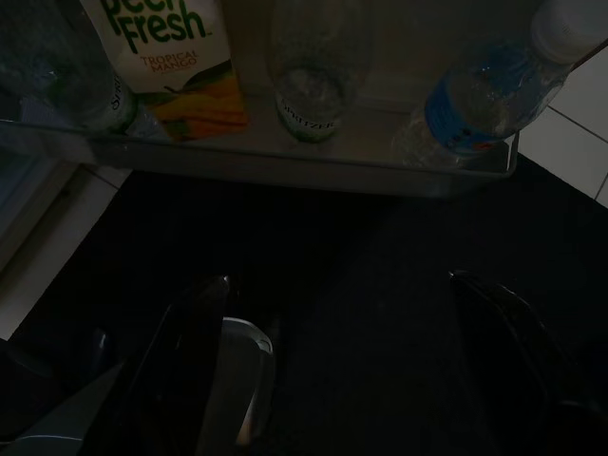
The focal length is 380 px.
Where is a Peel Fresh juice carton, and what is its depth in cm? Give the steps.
Location: (176, 58)
Edges: (120, 75), (228, 49)
Size in pixels = sqrt((228 - 120)**2 + (75 - 49)**2) = 111 px
Real size ~ 6.2 cm
Distance from the camera = focal length * real size / size in pixels = 380 * 6.2 / 111 = 21.2 cm
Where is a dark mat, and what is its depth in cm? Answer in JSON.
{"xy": [381, 247], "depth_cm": 62.3}
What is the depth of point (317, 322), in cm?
59.4
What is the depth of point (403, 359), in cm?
60.0
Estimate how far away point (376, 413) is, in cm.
58.3
